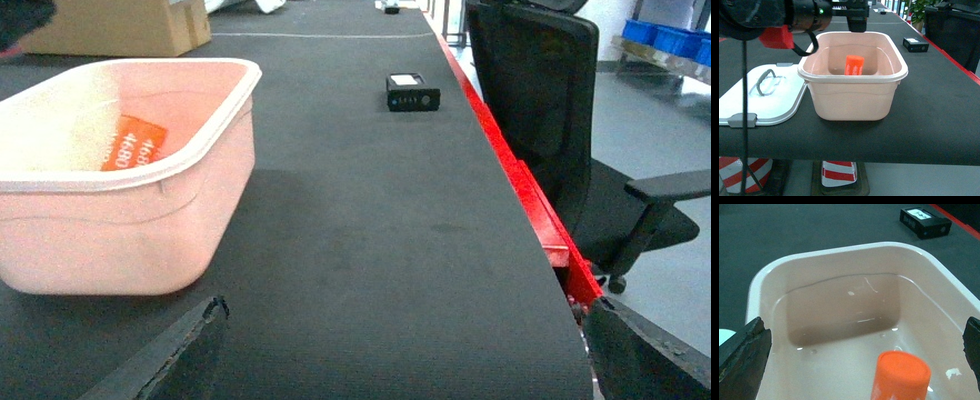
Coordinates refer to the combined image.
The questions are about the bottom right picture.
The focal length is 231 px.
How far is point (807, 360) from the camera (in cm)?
34.0
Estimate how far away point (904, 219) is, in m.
0.731
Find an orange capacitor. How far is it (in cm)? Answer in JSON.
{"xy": [898, 379], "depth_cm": 20.0}
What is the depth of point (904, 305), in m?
0.361
